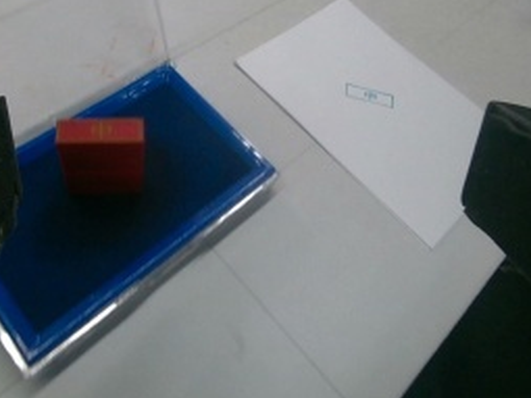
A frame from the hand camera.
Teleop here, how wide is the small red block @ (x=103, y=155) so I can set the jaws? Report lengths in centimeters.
3.3 cm
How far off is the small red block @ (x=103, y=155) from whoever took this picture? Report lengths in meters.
0.178 m
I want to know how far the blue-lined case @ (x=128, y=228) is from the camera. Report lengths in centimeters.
19.4 cm
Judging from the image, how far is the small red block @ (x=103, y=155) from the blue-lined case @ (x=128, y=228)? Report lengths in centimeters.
3.5 cm
